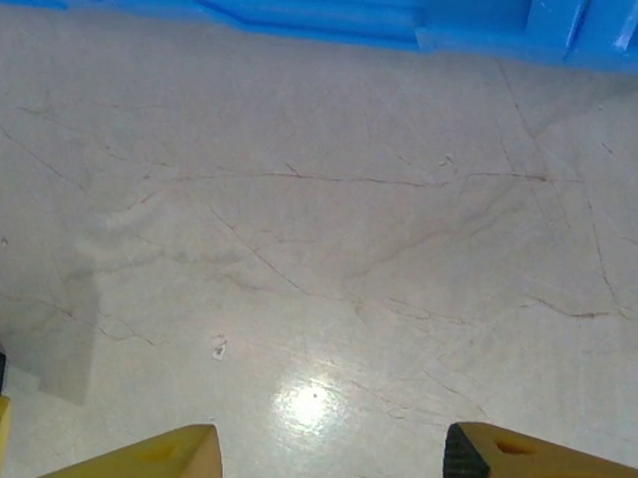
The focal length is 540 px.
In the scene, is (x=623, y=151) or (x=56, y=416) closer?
(x=623, y=151)

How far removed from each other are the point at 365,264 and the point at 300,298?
0.034m

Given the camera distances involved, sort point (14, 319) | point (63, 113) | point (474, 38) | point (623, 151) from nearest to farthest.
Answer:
point (474, 38), point (623, 151), point (63, 113), point (14, 319)

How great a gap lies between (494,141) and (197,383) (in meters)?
0.175

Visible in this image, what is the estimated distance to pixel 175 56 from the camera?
0.237 m

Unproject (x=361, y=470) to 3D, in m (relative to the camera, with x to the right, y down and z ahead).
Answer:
(0.019, 0.104, 0.237)

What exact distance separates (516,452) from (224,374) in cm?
19.4

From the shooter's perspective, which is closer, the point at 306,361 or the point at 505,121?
the point at 505,121

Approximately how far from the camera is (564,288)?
7.79 inches

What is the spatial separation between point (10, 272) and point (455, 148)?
0.240m

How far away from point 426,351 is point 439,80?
0.352 feet

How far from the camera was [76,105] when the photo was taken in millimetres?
258

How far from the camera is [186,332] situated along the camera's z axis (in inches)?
10.09

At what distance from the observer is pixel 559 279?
19.8cm

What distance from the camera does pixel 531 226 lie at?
19.9cm

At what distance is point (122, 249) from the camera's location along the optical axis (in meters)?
0.261

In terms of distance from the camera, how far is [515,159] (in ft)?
0.647

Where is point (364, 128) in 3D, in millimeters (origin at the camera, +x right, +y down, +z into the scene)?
(18, -44, 214)

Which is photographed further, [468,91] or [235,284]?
[235,284]

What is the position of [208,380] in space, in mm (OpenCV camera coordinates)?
(-53, 69, 256)

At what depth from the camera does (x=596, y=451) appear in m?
0.202

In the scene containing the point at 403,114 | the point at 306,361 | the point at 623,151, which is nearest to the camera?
the point at 623,151

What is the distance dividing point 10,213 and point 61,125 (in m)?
0.059
